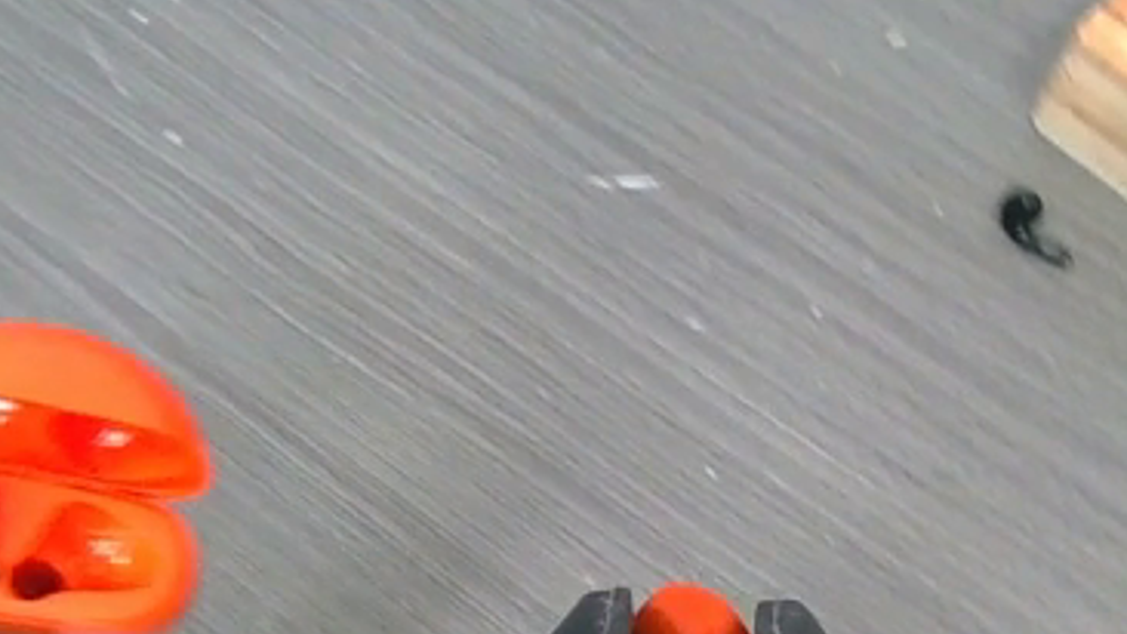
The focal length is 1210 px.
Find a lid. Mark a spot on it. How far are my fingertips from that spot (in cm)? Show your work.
Where the fingertips would meet: at (692, 623), depth ≈ 14.9 cm
Lid: at (10, 395), depth ≈ 16.4 cm
Ahead = object depth − fingertip depth = 16.4 − 14.9 = 1.5 cm
Right of the fingertips ≈ -9.3 cm
Down from the fingertips ≈ -2.9 cm
Distance = √(ahead² + right² + down²) = √(1.5² + (-9.3)² + (-2.9)²) = 9.9 cm
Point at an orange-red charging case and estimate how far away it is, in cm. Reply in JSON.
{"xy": [66, 441], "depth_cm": 16.9}
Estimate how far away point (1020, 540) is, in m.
0.393
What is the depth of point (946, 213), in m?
0.435
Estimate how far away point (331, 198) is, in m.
0.419
